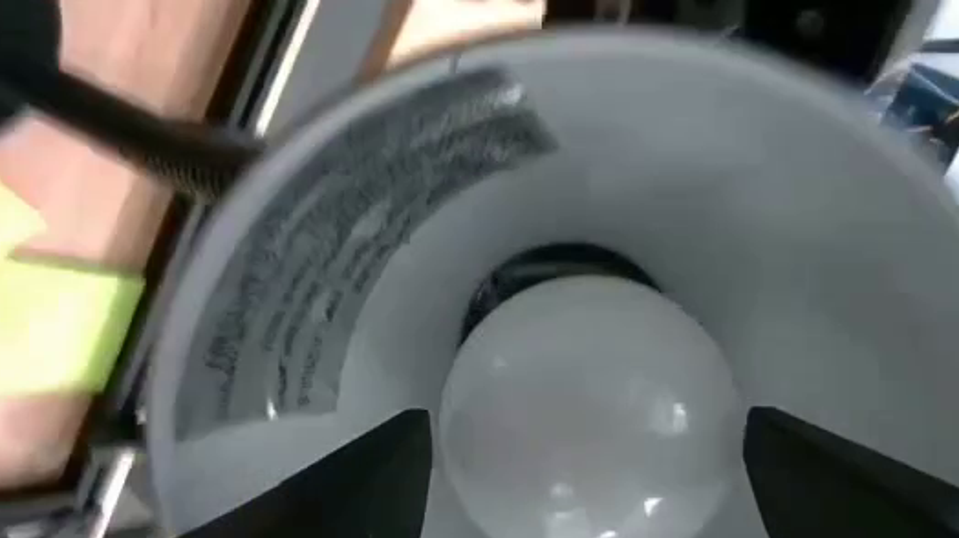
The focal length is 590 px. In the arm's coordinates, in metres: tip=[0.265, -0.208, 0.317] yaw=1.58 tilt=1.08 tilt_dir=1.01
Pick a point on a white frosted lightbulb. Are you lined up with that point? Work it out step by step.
White frosted lightbulb: at (581, 412)
Where the gripper would land, going straight down: (594, 431)
Gap right in the picture ≈ 0.000 m
Gap up in the picture ≈ 0.004 m
Picture right, in the arm's axes = (cos(yaw), sin(yaw)) = (cos(1.58), sin(1.58)) = (-0.009, 1.000)
Picture up, in the arm's axes = (-sin(yaw), cos(yaw)) = (-1.000, -0.009)
Move = gap right * picture right + gap up * picture up = 0.000 * (-0.009, 1.000) + 0.004 * (-1.000, -0.009) = (-0.004, 0.000) m
New position = tip + move = (0.265, -0.208) + (-0.004, 0.000) = (0.261, -0.208) m
Length of the move = sqrt((-0.004)^2 + 0.000^2) = 0.004 m
Lined up (within 0.02 m)? 0.004 < 0.02, so yes
